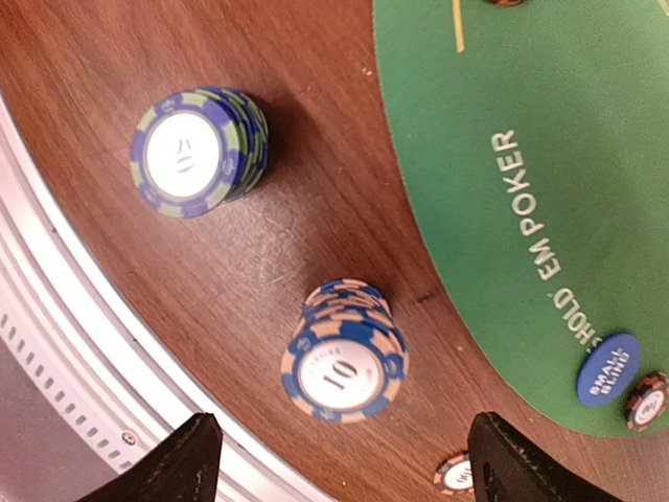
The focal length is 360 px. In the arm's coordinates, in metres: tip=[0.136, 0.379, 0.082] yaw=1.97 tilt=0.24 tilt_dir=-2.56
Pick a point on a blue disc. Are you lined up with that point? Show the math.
Blue disc: pixel (607, 373)
Spot straight below the gripper: (347, 400)
Gap right in the picture ≈ 0.148 m
Gap up in the picture ≈ -0.030 m (measured in the arm's xy plane; from this camera angle, the point appears above the landing spot)
Picture right, in the arm's axes = (cos(yaw), sin(yaw)) = (cos(1.97), sin(1.97)) = (-0.389, 0.921)
Picture up, in the arm's axes = (-sin(yaw), cos(yaw)) = (-0.921, -0.389)
Move = gap right × picture right + gap up × picture up = 0.148 × (-0.389, 0.921) + (-0.030) × (-0.921, -0.389) = (-0.030, 0.148) m
Goal = tip + move = (0.136, 0.379) + (-0.030, 0.148) = (0.106, 0.527) m
Distance to move = √((-0.030)² + 0.148²) = 0.151 m
Lined up (within 0.02 m)? 0.151 ≥ 0.02, so no
